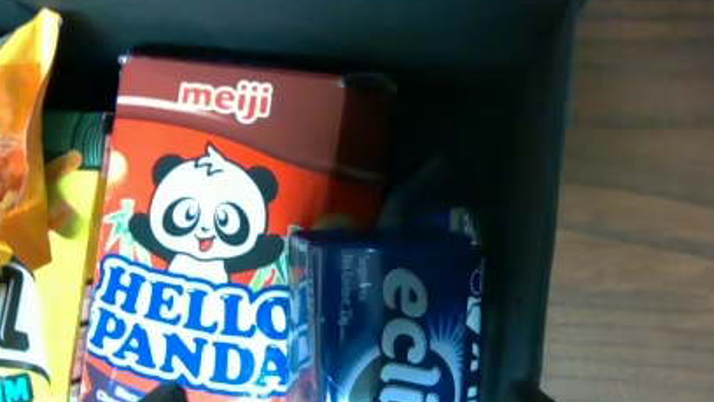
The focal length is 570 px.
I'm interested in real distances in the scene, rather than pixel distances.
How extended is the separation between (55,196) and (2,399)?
57mm

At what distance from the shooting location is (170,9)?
0.120 metres

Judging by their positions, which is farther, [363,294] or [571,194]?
[571,194]

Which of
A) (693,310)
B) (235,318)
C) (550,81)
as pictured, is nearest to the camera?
(550,81)

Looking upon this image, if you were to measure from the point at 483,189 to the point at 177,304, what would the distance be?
0.264 feet

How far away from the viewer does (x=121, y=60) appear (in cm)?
14.1

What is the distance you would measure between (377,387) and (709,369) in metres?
0.115

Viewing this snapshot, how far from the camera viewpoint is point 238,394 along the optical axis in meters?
0.133

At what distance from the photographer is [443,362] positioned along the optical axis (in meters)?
0.118

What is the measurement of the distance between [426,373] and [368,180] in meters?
0.048

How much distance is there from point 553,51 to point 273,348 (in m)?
0.088

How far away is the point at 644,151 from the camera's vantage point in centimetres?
17.2

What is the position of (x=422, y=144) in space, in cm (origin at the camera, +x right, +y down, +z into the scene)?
(1.7, -1.5, 15.3)

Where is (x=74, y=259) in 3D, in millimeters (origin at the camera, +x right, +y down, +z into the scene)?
(-78, 16, 153)

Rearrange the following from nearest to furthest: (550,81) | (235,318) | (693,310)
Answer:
(550,81) → (235,318) → (693,310)

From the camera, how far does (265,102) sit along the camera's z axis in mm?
135

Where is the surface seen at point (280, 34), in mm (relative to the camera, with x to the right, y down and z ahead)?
(-17, -37, 128)

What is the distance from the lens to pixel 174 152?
13.7 centimetres

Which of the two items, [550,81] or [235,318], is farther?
[235,318]

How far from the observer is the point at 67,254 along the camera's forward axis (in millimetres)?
153

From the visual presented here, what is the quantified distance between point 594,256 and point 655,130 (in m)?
0.041

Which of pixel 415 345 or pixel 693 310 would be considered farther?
pixel 693 310

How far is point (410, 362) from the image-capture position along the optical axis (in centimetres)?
11.6
